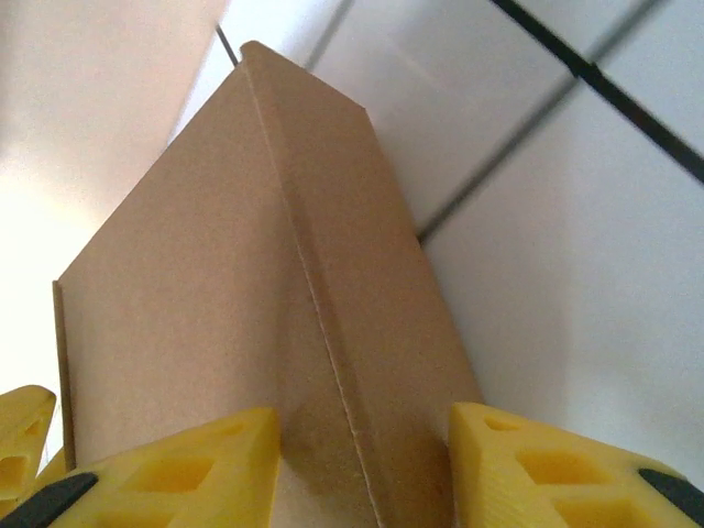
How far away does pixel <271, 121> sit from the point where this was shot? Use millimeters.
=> 106
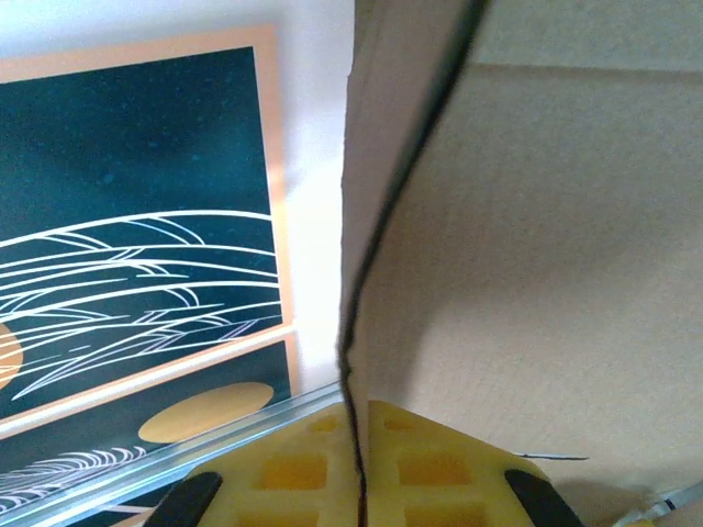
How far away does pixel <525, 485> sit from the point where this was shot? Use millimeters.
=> 59
